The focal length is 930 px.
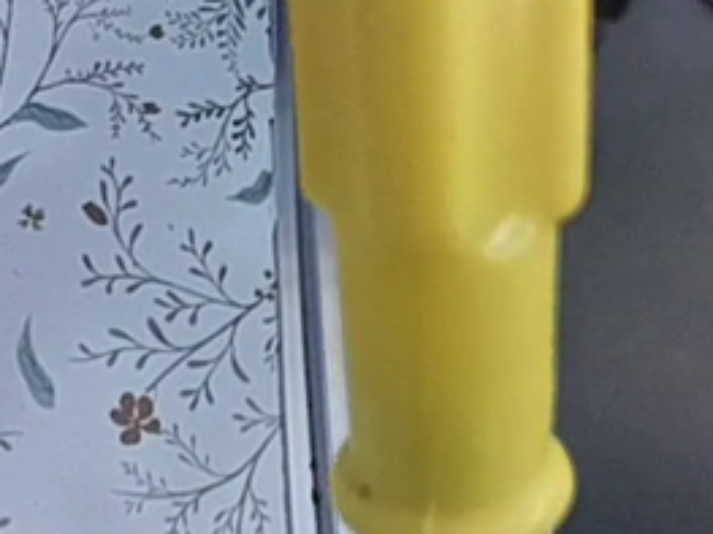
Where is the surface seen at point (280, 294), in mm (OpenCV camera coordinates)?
(-30, 11, 371)

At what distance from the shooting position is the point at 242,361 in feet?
1.134

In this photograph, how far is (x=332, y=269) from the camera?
39.1 cm

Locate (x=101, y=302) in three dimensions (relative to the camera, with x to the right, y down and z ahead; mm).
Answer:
(-91, 14, 324)

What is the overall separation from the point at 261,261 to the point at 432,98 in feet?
1.071

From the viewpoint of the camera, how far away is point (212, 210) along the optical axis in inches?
14.61

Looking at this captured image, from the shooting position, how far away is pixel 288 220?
390mm

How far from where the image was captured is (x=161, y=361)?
0.326 meters

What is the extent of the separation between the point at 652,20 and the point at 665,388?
0.356 metres

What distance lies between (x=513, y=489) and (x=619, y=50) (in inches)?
24.87

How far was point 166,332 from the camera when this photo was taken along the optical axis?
1.094 feet

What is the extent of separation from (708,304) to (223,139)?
32.5 cm

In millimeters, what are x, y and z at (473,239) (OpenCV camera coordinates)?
(7, -2, 53)

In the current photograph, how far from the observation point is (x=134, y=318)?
0.328 metres

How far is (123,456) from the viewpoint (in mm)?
301

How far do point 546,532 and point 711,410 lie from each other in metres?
0.475

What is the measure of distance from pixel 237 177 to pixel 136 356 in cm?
9.9

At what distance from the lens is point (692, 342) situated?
516mm
